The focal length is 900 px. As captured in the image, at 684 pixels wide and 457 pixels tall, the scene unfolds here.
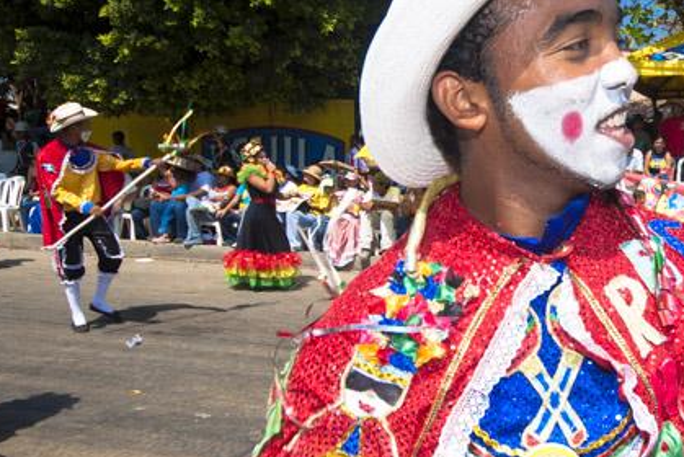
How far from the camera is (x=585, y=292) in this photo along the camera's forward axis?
5.20 feet

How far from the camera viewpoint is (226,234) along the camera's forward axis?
1534 cm

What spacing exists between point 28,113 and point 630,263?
69.6 feet

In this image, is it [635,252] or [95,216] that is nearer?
[635,252]

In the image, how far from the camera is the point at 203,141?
58.6 ft

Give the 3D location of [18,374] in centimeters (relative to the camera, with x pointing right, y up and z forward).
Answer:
(-244, -113, 736)

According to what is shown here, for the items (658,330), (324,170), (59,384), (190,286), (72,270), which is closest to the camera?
(658,330)

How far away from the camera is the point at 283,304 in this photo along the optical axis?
34.4 ft

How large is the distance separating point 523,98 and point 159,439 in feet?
14.8

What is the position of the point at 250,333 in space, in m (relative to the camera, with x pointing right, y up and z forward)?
(-0.84, -1.00, 8.74)

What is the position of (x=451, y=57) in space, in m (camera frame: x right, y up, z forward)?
(0.21, 0.33, 1.71)

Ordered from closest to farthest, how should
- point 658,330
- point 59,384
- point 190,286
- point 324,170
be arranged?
point 658,330, point 59,384, point 190,286, point 324,170

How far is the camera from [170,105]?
16.2 m

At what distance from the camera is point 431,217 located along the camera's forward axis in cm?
179

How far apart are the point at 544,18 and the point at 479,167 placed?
31cm

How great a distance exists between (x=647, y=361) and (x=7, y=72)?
63.8 ft

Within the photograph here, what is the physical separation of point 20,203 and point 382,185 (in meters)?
9.26

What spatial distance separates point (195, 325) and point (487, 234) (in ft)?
25.4

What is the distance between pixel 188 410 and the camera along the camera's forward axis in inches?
244

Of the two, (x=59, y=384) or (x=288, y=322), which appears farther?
(x=288, y=322)

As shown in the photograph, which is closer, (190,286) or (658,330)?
(658,330)

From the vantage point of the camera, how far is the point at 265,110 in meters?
17.9

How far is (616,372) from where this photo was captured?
5.01ft
